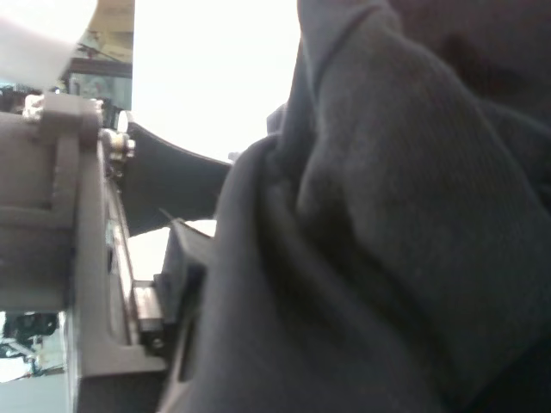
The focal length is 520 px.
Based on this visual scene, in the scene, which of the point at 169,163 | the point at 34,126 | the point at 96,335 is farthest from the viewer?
the point at 169,163

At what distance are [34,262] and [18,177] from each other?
25 millimetres

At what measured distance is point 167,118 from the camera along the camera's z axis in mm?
454

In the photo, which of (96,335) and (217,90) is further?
(217,90)

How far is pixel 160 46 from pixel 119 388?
39.4 cm

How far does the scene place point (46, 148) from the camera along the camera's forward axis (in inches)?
6.30

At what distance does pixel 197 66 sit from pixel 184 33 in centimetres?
3.9

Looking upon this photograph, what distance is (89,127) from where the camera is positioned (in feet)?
0.545

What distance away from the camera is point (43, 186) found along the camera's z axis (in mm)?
155

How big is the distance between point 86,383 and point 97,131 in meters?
0.087

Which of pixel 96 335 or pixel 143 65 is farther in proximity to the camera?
pixel 143 65

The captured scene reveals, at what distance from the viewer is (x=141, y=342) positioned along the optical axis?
13.0 centimetres

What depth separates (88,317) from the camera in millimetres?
122

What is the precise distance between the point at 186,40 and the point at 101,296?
308 mm

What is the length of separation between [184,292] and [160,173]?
0.111 metres

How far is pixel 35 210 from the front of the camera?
0.149 m

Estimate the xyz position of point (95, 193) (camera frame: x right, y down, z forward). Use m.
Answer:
(-0.054, -0.005, 0.157)

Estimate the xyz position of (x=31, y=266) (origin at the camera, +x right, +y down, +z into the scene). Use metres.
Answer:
(-0.071, 0.016, 0.153)

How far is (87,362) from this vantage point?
112mm

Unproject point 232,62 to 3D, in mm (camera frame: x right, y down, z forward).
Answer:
(-25, -92, 322)

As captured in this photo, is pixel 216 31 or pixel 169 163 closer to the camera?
pixel 169 163

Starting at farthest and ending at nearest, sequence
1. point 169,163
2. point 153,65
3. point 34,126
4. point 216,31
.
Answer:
1. point 153,65
2. point 216,31
3. point 169,163
4. point 34,126

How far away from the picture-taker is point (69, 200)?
0.152 m
